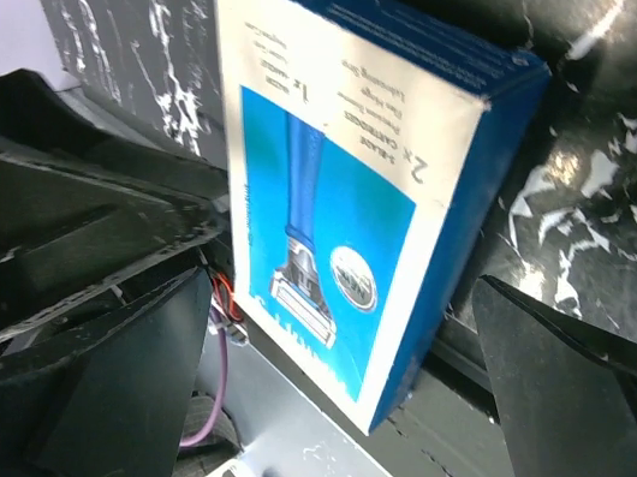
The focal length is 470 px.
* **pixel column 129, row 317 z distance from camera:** 11 centimeters
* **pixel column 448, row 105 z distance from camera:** 11 centimeters
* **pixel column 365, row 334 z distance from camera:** 20 centimeters
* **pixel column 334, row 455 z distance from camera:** 38 centimeters
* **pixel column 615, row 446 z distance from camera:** 7 centimeters
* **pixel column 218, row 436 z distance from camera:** 63 centimeters
